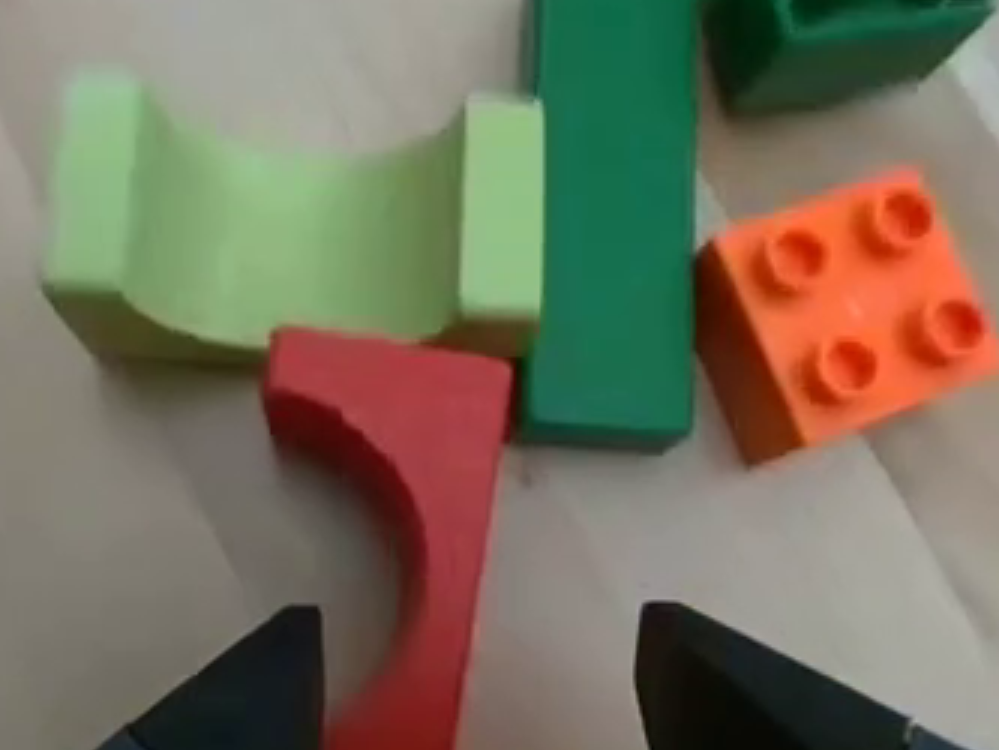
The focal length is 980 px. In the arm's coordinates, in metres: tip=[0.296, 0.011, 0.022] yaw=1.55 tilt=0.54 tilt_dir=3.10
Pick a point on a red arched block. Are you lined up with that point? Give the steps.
Red arched block: pixel (406, 631)
Going straight down, the gripper lands at: (486, 664)
Offset right in the picture: about -0.009 m
Offset up in the picture: about 0.004 m
Picture right, in the arm's axes = (cos(yaw), sin(yaw)) = (cos(1.55), sin(1.55)) = (0.021, 1.000)
Picture up, in the arm's axes = (-sin(yaw), cos(yaw)) = (-1.000, 0.021)
Move = offset right * picture right + offset up * picture up = -0.009 * (0.021, 1.000) + 0.004 * (-1.000, 0.021) = (-0.004, -0.009) m
New position = tip + move = (0.296, 0.011) + (-0.004, -0.009) = (0.292, 0.002) m
Length of the move = sqrt((-0.004)^2 + (-0.009)^2) = 0.010 m
Lined up (within 0.02 m)? 0.010 < 0.02, so yes
